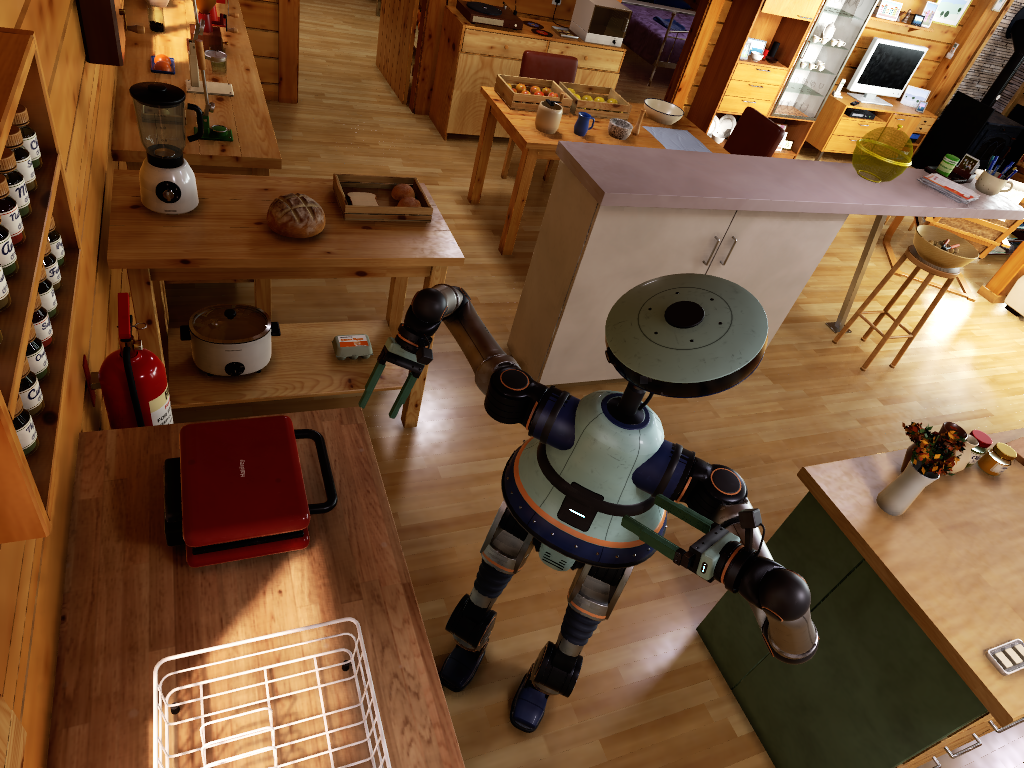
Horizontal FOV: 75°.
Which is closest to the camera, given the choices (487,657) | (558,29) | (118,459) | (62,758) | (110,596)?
(62,758)

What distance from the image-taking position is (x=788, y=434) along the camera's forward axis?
3540 millimetres

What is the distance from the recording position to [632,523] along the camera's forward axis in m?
1.007

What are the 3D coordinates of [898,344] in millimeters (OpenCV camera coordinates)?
(2645, -270, 4558)

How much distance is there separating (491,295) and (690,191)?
1.436 metres

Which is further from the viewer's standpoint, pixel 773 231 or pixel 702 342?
pixel 773 231

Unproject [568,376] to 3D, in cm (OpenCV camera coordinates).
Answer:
(27.9, -3.7, 328.5)

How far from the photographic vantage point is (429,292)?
4.130 feet

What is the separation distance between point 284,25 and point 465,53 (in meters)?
1.314

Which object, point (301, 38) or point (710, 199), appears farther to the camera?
point (301, 38)

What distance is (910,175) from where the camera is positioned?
3.646m

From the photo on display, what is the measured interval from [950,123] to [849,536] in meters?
7.664

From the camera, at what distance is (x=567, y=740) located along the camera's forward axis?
6.937ft

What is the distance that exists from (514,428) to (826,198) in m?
1.785

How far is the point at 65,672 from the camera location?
1115 mm

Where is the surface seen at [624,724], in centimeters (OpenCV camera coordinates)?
(37.0, 112.1, 219.4)

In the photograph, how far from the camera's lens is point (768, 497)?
10.328ft

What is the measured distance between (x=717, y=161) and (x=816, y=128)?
4.741 metres

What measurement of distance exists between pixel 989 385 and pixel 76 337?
200.03 inches

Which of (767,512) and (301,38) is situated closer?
(767,512)

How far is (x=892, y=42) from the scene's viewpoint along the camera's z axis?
6.562 meters

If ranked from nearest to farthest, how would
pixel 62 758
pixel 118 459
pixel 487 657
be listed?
pixel 62 758, pixel 118 459, pixel 487 657

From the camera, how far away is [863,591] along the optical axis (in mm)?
1842
